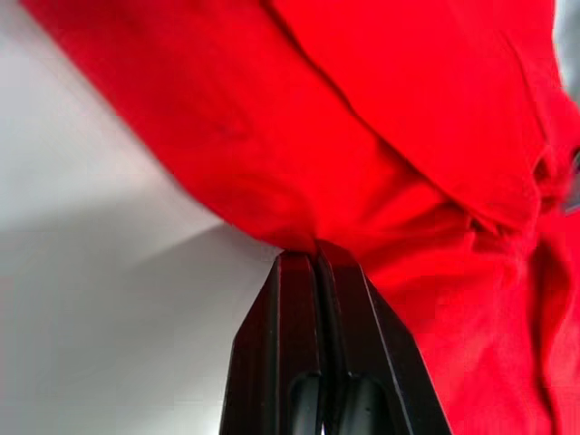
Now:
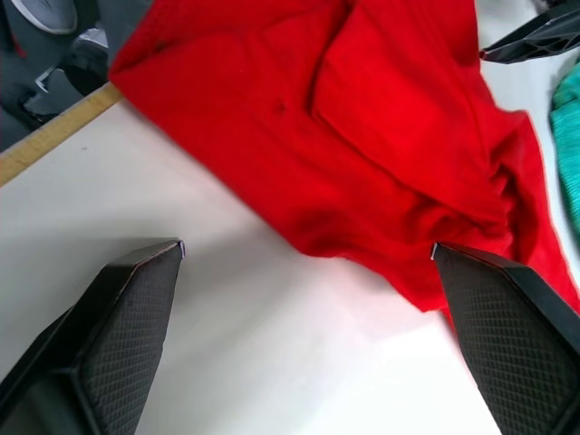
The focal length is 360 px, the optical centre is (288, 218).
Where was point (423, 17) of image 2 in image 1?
out of view
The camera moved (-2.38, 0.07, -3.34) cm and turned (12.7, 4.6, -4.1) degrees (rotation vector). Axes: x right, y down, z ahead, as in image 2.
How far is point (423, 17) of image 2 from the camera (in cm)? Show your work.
Match in image 1: out of view, so can't triangulate
Depth ≈ 18.0 cm
